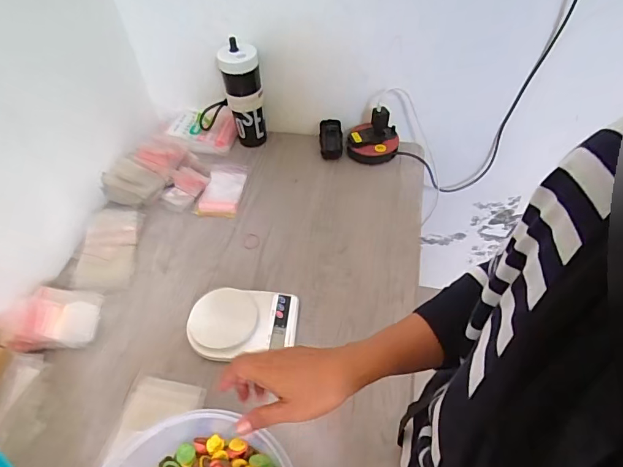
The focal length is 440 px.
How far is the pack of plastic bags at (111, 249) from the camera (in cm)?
86.8
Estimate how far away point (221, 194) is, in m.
0.97
